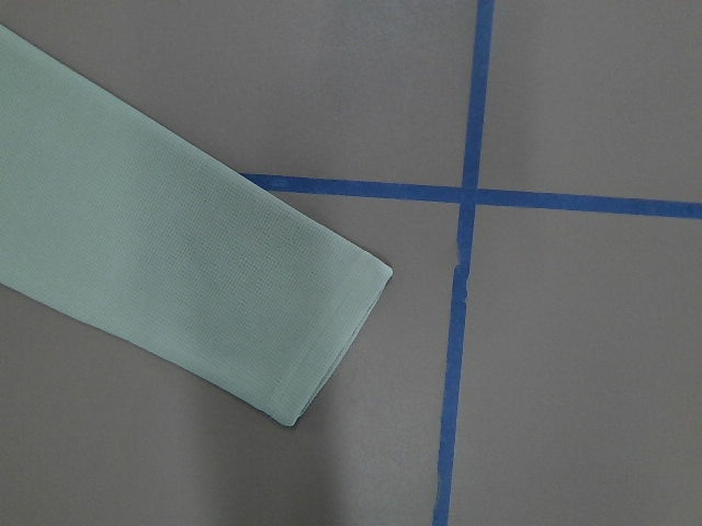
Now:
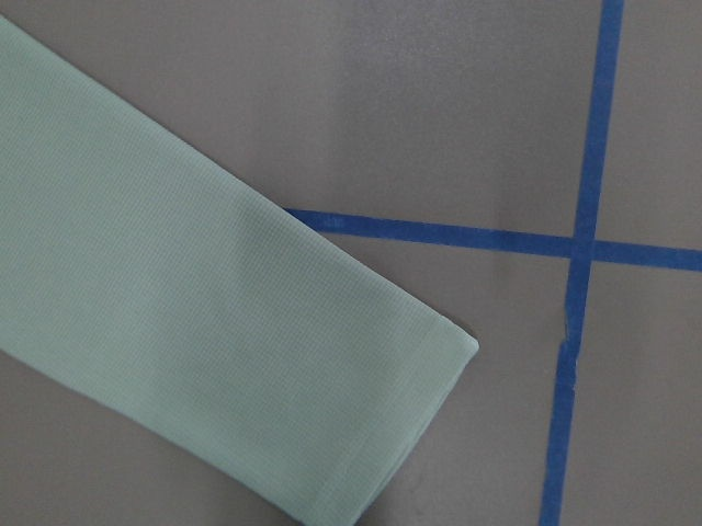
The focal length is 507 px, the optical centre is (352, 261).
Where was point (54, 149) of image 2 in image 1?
[55, 131]
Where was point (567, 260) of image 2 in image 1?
[457, 204]
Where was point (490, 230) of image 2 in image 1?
[399, 184]
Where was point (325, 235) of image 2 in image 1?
[273, 192]
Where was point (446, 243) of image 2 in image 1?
[366, 195]
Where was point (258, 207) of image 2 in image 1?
[219, 172]
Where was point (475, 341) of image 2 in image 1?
[390, 268]
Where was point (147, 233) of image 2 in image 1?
[133, 196]
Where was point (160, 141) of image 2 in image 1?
[140, 123]
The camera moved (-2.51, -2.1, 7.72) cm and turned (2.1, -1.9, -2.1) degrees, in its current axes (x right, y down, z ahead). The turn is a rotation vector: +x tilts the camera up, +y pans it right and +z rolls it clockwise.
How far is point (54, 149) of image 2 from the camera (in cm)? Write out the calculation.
In image 1: (55, 131)
Lens distortion: small
Corrected for the turn = (55, 131) rotated by (-2.1, 1.9, 2.1) degrees = (84, 143)
Disparity in x = 84 − 54 = 30 px
Pixels from centre = 84 − 352 = -268 px
Depth = (focal length × move right − pixels from centre × move ahead) / disparity = (507 × (-2.51) − (-268) × 7.72) / 30 = (-1272.57 − (-2068.96)) / 30 = 796.39 / 30 = 26.5 cm
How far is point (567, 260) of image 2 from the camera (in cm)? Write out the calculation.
In image 1: (457, 204)
Lens distortion: small
Corrected for the turn = (457, 204) rotated by (-2.1, 1.9, 2.1) degrees = (476, 227)
Disparity in x = 476 − 567 = -91 px
Pixels from centre = 476 − 352 = 124 px
Depth = (focal length × move right − pixels from centre × move ahead) / disparity = (507 × (-2.51) − 124 × 7.72) / (-91) = (-1272.57 − 957.28) / (-91) = -2229.85 / (-91) = 24.5 cm
